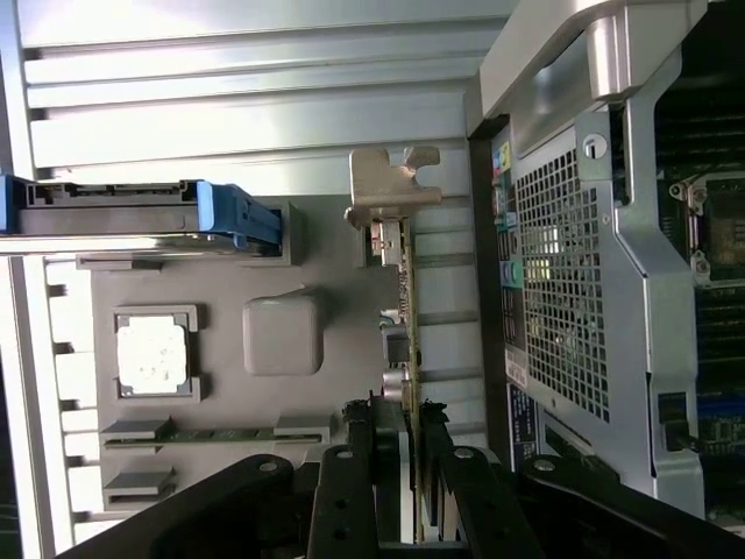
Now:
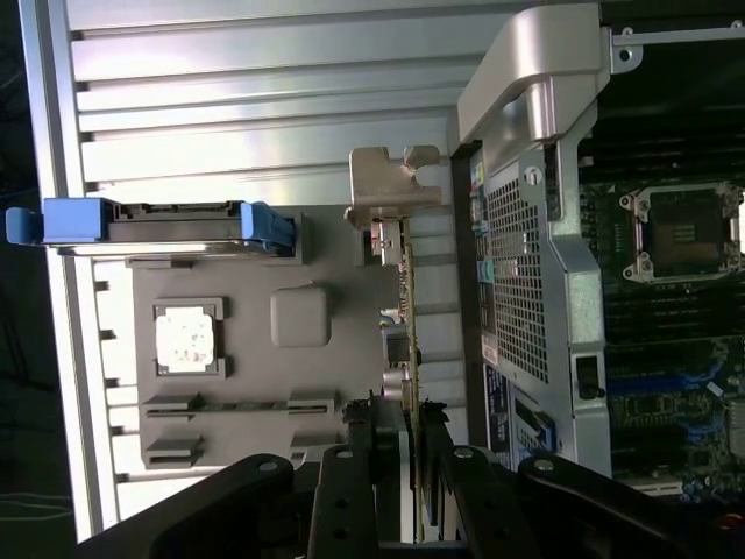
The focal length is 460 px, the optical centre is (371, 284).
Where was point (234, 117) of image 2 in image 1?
[216, 91]
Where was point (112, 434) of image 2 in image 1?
[68, 466]
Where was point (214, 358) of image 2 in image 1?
[187, 376]
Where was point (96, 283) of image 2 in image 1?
[49, 287]
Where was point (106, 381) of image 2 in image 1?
[61, 403]
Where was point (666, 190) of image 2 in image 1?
[725, 177]
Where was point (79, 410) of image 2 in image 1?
[29, 437]
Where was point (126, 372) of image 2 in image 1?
[84, 392]
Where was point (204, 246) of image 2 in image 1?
[154, 241]
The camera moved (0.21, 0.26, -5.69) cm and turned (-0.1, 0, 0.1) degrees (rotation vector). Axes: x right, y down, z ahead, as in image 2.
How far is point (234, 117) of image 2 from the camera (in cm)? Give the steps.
In image 1: (216, 91)
Lens distortion: small
Corrected for the turn = (216, 91) rotated by (0.1, 0, -0.1) degrees = (216, 90)
Shift in y = 90 − 117 = -27 px
Pixels from centre = 90 − 284 = -194 px
Depth = (focal length × move down − pixels from centre × move ahead) ÷ shift = (460 × 0.26 − (-194) × (-5.69)) ÷ (-27) = (119.6 − 1103.86) ÷ (-27) = -984.26 ÷ (-27) = 36.5 cm
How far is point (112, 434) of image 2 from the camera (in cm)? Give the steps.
In image 1: (68, 466)
Lens distortion: small
Corrected for the turn = (68, 466) rotated by (0.1, 0, -0.1) degrees = (69, 466)
Shift in x = 69 − 112 = -43 px
Pixels from centre = 69 − 371 = -302 px
Depth = (focal length × move right − pixels from centre × move ahead) ÷ shift = (460 × 0.21 − (-302) × (-5.69)) ÷ (-43) = (96.6 − 1718.38) ÷ (-43) = -1621.78 ÷ (-43) = 37.7 cm
